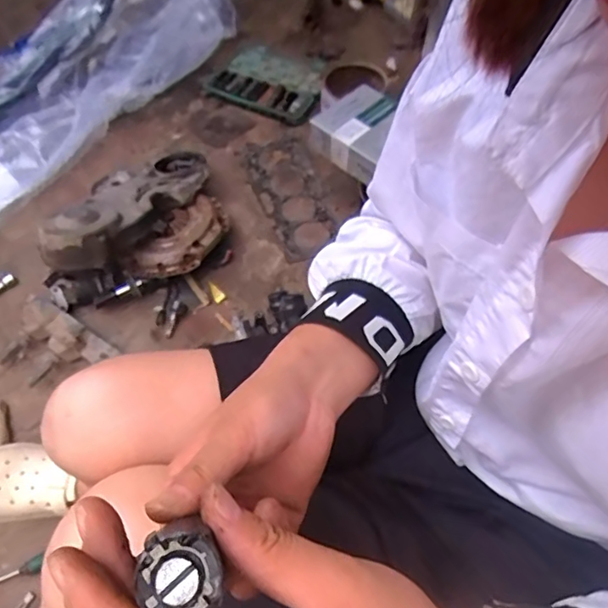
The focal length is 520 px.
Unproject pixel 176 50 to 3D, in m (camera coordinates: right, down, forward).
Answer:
(-0.327, -0.652, 1.347)

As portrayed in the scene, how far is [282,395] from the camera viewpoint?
0.917ft

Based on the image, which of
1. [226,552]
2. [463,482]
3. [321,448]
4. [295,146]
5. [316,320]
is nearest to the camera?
[226,552]

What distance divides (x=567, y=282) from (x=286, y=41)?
4.676ft

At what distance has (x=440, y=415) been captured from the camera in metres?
0.35

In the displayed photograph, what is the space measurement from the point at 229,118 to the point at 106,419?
1046 mm

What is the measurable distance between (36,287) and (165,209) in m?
0.28

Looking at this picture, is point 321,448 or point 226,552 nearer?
point 226,552

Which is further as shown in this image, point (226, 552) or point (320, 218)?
point (320, 218)

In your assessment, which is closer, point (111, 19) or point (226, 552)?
point (226, 552)

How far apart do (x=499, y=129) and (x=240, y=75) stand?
1269 millimetres

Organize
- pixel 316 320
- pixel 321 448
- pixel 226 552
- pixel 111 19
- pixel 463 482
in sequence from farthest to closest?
1. pixel 111 19
2. pixel 463 482
3. pixel 316 320
4. pixel 321 448
5. pixel 226 552

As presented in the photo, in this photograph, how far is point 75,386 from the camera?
15.10 inches

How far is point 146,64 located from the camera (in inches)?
51.07

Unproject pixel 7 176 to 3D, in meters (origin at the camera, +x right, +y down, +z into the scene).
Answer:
(-0.644, -0.276, 1.140)

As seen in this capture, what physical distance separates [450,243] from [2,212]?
1.08 metres

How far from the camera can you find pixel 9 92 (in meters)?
1.24

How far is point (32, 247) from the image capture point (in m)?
1.08

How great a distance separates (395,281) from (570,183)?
0.19m

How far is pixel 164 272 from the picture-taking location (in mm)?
958

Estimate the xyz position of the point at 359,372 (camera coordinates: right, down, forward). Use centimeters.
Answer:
(3.6, 4.5, 34.3)

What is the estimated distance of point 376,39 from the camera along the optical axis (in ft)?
4.73

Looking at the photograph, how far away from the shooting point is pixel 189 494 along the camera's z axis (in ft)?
0.71
